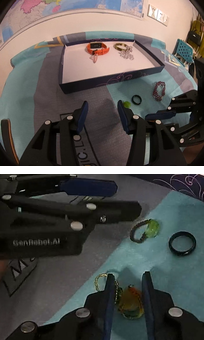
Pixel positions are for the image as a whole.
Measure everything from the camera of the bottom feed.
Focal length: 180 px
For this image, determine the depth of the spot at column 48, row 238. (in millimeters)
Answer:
94 mm
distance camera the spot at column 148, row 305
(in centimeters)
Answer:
8.8 cm
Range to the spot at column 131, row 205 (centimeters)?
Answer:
13.9 cm
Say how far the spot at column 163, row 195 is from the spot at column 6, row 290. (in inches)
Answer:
8.0 in
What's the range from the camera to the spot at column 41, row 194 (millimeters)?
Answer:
166 mm
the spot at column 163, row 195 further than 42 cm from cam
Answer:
No
